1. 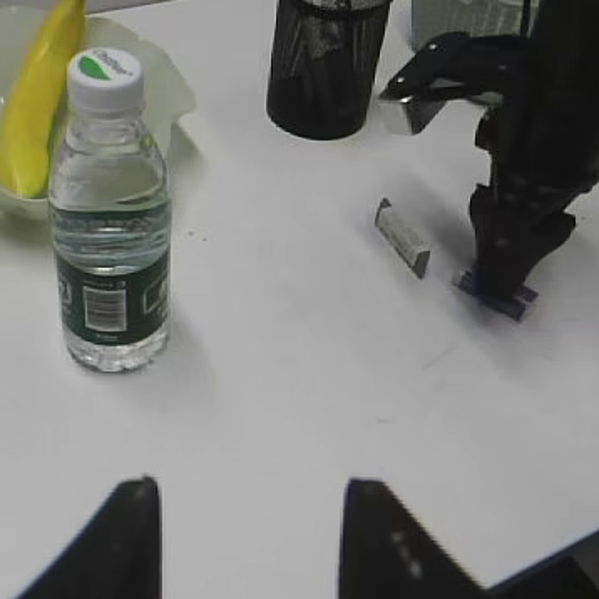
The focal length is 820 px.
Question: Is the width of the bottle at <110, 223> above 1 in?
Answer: yes

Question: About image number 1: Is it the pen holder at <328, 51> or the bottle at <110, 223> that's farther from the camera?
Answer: the pen holder

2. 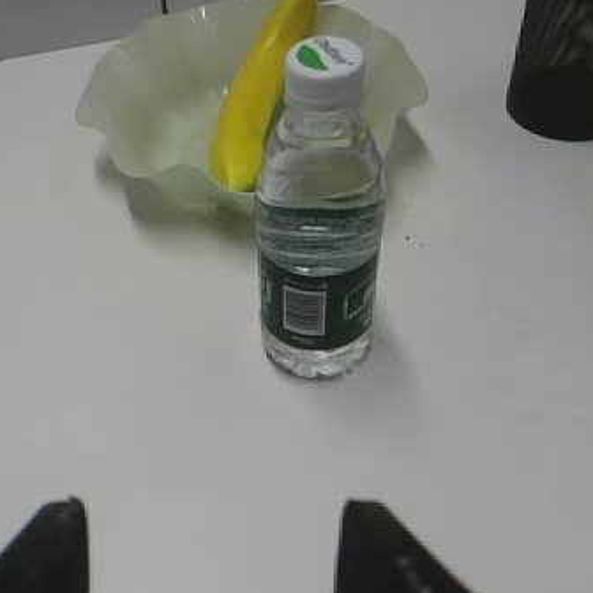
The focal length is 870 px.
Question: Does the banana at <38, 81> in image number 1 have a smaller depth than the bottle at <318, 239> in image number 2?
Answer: no

